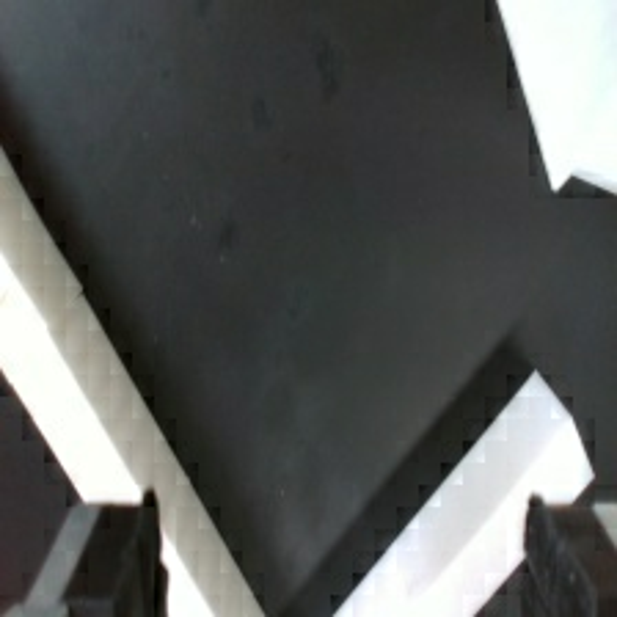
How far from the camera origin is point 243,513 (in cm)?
21.9

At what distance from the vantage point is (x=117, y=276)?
19.7 centimetres

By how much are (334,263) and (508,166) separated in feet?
0.266

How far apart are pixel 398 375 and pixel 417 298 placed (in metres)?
0.023

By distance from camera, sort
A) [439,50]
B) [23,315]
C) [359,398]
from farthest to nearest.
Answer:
1. [359,398]
2. [439,50]
3. [23,315]

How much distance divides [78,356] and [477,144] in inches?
6.98

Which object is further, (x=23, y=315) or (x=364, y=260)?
(x=364, y=260)

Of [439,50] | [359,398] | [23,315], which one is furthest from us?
[359,398]

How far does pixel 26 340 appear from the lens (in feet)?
0.549

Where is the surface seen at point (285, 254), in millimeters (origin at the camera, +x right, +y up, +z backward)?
(-13, 13, -198)

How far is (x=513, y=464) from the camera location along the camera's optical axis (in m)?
0.195

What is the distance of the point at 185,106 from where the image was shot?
7.33 inches

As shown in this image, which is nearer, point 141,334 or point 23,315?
point 23,315

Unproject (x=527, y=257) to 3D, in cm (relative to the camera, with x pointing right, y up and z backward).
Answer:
(10.0, 1.2, -20.3)

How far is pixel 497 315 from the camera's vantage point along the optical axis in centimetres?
20.7

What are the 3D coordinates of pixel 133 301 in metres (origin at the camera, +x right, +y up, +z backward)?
(-0.082, 0.001, -0.199)

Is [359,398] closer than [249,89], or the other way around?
[249,89]

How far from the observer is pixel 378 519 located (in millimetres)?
223

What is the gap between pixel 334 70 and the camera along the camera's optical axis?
18.6 centimetres

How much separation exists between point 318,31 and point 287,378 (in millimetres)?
89

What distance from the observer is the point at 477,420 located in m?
0.215

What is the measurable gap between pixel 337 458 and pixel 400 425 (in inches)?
1.28
